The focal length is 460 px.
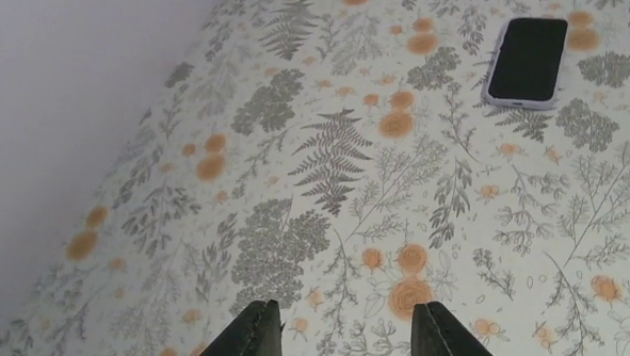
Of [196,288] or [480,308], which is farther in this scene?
[196,288]

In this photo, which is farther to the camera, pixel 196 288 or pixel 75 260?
pixel 75 260

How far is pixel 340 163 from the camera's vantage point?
1.757 feet

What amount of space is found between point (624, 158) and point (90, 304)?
22.82 inches

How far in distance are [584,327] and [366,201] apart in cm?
23.0

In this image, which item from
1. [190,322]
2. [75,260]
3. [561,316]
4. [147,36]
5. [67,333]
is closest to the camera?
[561,316]

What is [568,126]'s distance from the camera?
47.4 cm

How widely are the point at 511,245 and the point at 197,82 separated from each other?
1.669ft

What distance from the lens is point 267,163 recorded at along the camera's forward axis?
1.868 feet

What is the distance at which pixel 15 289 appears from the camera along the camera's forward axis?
1.792ft

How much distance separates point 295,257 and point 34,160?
332mm

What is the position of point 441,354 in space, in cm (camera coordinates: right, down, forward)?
(1.9, 2.7, 7.0)

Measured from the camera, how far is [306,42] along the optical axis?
69.1 centimetres

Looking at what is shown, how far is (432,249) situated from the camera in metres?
0.44

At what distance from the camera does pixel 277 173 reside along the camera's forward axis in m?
0.56

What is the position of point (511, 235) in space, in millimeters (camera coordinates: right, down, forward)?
(184, 53, 425)

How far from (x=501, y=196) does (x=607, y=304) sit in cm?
13.1

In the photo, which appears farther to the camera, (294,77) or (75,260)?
(294,77)

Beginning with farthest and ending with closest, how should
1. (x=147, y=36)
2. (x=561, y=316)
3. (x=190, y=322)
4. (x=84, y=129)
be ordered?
(x=147, y=36) → (x=84, y=129) → (x=190, y=322) → (x=561, y=316)

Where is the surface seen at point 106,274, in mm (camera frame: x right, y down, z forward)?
(-238, 110, 543)

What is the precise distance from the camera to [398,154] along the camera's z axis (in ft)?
1.70

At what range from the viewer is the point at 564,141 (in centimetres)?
46.5

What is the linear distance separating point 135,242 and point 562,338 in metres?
0.46
